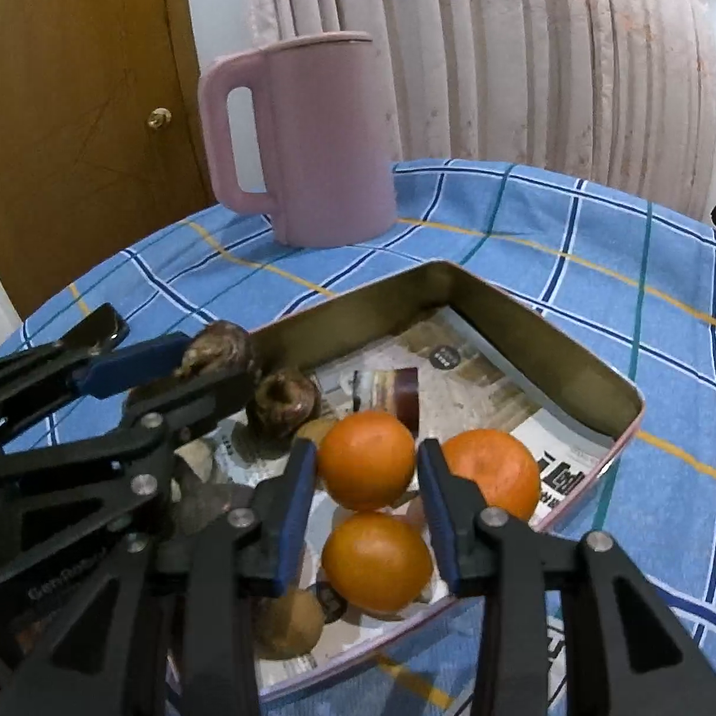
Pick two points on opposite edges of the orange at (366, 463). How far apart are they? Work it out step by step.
Actual size: about 3.3 cm
Edges: (366, 411), (366, 509)
Size in pixels = 509 - 411 = 98 px
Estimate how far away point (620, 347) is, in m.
0.197
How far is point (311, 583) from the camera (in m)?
0.123
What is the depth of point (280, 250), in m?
0.349
